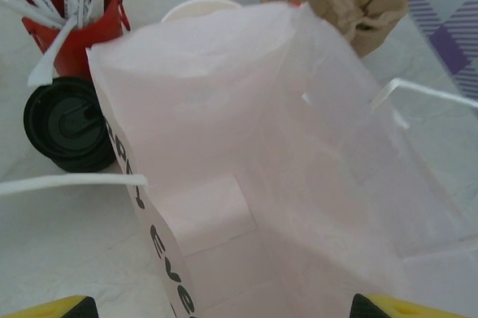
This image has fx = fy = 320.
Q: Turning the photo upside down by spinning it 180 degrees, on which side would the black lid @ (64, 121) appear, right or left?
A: right
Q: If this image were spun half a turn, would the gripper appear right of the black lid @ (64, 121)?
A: no
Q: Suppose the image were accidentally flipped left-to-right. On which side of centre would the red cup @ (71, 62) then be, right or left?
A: right
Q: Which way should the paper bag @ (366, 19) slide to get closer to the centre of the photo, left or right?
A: left
